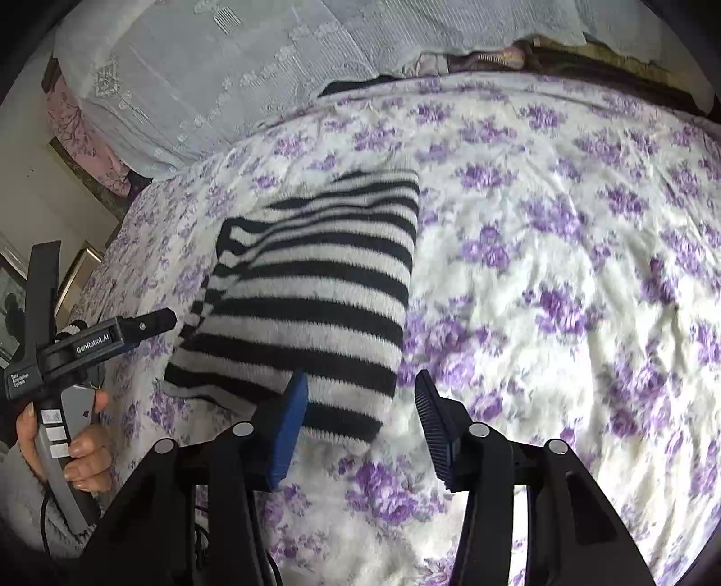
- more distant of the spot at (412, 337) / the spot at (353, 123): the spot at (353, 123)
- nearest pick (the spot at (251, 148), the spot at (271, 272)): the spot at (271, 272)
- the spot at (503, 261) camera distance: 18.5 centimeters
